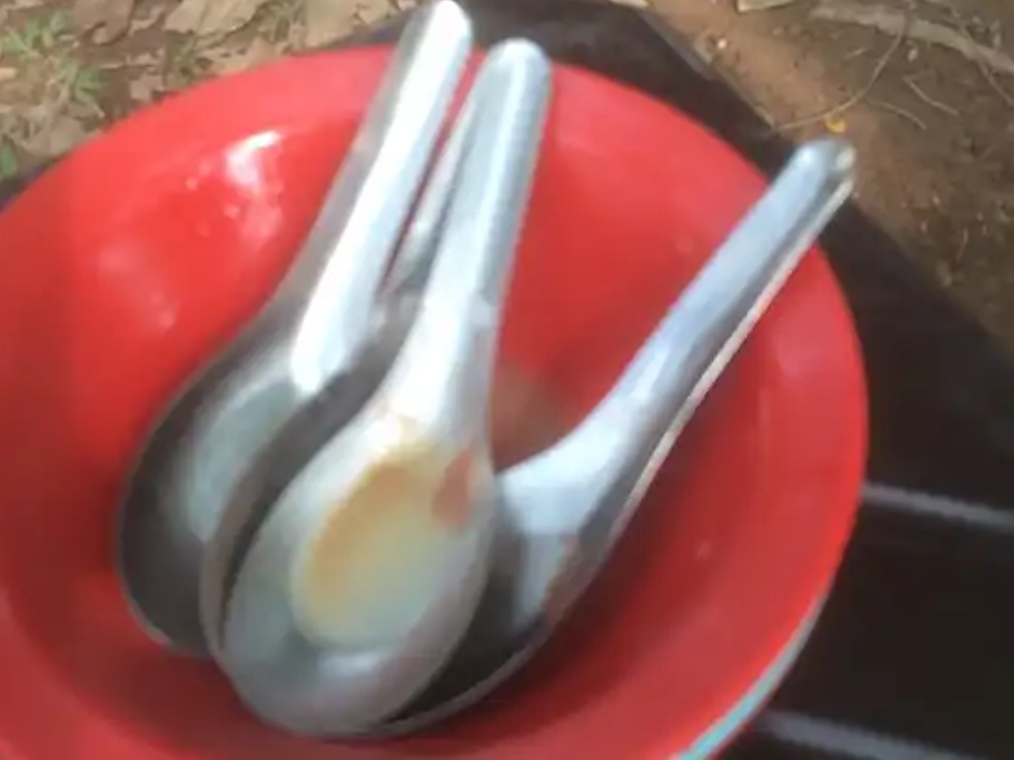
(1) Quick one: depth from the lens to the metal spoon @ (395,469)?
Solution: ~487mm
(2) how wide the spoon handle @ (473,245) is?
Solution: ~14mm
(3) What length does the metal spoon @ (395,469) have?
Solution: ~134mm
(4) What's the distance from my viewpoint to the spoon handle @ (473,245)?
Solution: ~502mm
